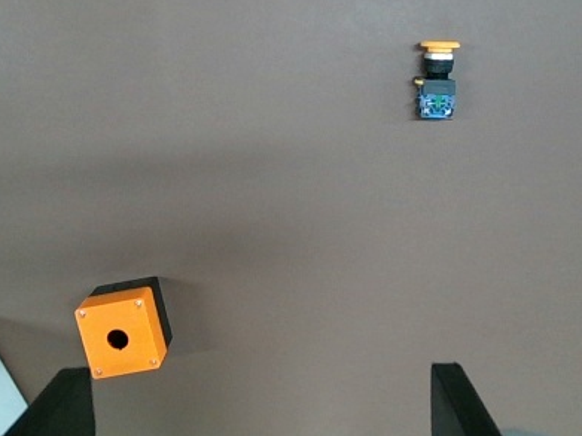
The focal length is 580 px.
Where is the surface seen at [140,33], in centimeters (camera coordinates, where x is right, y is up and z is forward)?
(-15.2, 18.7, 57.2)

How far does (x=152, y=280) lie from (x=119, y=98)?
19.8cm

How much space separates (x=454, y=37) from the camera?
56.8 cm

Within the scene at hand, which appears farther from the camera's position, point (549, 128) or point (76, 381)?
point (549, 128)

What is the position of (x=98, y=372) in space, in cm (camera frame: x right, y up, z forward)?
(-19.5, -15.6, 60.3)

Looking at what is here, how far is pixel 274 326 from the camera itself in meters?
0.654

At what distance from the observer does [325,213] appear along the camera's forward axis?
619 mm

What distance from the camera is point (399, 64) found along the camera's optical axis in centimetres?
57.6

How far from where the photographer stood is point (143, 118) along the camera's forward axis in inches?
23.41

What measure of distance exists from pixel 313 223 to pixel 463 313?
197mm

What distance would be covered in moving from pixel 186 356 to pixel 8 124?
31.7 cm

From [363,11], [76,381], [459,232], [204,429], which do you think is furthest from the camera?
[204,429]

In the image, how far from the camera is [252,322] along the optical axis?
65.3 centimetres

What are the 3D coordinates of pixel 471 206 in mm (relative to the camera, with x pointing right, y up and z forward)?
(193, 13, 615)

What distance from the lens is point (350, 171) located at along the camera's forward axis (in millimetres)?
606

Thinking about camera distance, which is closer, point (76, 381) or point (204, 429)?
point (76, 381)

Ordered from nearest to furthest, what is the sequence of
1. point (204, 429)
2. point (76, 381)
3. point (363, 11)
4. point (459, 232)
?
point (76, 381)
point (363, 11)
point (459, 232)
point (204, 429)

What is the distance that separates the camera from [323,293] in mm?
643

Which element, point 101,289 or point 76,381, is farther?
point 101,289

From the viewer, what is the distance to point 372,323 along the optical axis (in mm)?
652

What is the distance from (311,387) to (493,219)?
27.7cm

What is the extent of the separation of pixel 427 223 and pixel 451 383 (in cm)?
49.4

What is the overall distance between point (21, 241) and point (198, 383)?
251 millimetres
